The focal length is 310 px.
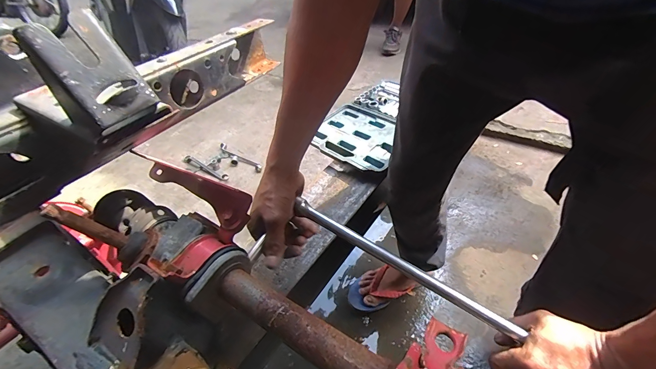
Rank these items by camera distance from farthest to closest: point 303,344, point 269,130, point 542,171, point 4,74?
point 269,130
point 542,171
point 4,74
point 303,344

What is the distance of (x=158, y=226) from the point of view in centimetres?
36.9

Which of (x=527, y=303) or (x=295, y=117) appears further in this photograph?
(x=527, y=303)

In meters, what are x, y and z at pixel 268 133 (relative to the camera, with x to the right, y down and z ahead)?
(-0.265, -0.228, 1.367)

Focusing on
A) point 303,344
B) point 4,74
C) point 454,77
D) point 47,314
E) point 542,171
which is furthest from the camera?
point 542,171

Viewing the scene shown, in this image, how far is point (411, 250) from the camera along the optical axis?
71.9cm

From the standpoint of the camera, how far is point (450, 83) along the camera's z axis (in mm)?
455

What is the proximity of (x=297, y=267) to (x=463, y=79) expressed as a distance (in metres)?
0.394

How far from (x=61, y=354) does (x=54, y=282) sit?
81 mm

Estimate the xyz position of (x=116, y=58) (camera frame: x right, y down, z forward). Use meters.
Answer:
(-0.189, -0.113, 0.276)

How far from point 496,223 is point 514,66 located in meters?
0.718

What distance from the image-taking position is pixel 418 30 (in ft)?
1.526

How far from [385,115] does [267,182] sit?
474mm

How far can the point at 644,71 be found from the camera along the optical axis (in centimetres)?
32.4

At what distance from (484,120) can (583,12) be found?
0.167m

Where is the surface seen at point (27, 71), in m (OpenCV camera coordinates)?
(-0.349, -0.132, 0.358)

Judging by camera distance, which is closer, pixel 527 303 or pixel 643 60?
pixel 643 60

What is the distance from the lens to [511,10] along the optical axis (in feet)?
1.270

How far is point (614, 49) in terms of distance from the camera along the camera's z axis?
1.113 ft

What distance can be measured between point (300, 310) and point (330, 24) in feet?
0.963

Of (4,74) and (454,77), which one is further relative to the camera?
(454,77)

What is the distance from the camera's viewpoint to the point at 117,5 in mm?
1383

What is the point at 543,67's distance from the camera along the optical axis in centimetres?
39.3
